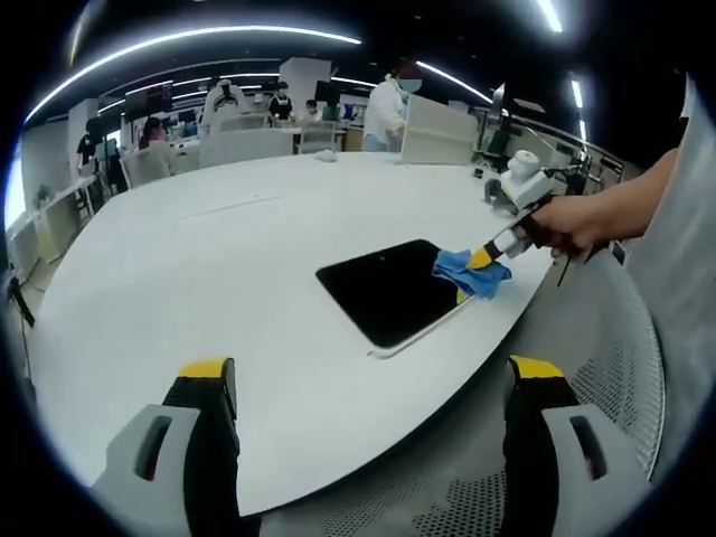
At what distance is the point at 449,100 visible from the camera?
4.669 m

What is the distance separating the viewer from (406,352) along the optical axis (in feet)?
0.836

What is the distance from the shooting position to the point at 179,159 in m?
1.726

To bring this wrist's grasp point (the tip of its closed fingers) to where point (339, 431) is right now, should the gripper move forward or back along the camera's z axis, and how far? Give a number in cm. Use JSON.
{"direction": "forward", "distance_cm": 5.0}

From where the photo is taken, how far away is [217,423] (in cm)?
6.1

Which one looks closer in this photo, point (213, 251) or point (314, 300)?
point (314, 300)

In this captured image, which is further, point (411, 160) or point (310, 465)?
point (411, 160)

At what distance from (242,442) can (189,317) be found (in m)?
0.187

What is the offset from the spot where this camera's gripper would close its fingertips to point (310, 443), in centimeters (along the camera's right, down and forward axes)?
(-4.7, 10.5, 3.6)

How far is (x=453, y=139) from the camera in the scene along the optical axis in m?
1.233

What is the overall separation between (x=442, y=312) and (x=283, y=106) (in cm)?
468.4

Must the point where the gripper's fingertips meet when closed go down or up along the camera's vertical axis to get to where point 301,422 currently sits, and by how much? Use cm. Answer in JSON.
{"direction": "down", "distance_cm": 9.2}

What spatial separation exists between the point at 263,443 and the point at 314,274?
0.248 metres

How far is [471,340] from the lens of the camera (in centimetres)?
27.3

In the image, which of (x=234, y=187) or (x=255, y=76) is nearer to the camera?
(x=234, y=187)

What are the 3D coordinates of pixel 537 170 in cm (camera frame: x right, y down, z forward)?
(24.4, -13.7, 25.5)

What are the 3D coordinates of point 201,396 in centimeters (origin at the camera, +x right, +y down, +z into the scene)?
(-6.4, 5.1, 6.5)

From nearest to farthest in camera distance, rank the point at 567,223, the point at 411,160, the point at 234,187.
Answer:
1. the point at 567,223
2. the point at 234,187
3. the point at 411,160

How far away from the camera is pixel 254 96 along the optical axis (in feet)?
14.333

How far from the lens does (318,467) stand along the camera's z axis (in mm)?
143

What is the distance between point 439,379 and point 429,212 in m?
0.475

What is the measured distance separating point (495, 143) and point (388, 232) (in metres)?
1.983

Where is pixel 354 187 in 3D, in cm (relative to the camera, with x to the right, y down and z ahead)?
(-4.1, -24.7, 71.7)

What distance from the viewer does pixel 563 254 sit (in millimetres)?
274

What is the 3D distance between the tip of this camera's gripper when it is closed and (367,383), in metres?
0.117

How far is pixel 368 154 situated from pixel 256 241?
1080 millimetres

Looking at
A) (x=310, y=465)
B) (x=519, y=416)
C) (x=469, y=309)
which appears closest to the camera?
(x=519, y=416)
